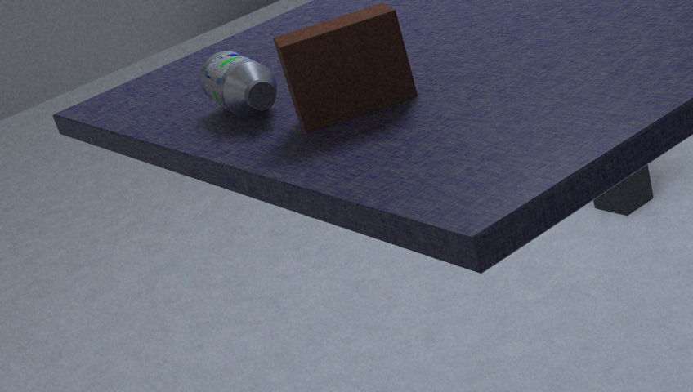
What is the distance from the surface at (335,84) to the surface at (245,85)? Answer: 5 inches.
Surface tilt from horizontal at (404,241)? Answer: 90°.
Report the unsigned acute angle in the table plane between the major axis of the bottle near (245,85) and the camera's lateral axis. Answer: 65°.
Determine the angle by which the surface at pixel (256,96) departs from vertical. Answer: 0°.
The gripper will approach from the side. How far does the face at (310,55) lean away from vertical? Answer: 0°.
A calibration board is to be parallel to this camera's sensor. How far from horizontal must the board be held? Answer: 68°.
